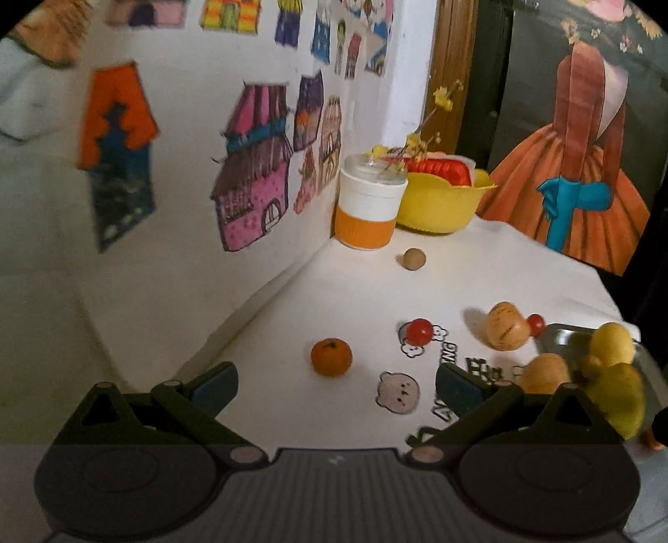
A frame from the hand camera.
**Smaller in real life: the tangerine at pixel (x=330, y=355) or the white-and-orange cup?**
The tangerine.

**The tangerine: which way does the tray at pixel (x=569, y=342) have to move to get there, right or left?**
Left.

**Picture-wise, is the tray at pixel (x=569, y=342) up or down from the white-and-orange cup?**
Down.

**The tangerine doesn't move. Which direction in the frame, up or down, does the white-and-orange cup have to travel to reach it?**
Down.

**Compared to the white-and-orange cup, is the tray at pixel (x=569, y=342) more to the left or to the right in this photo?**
Right.

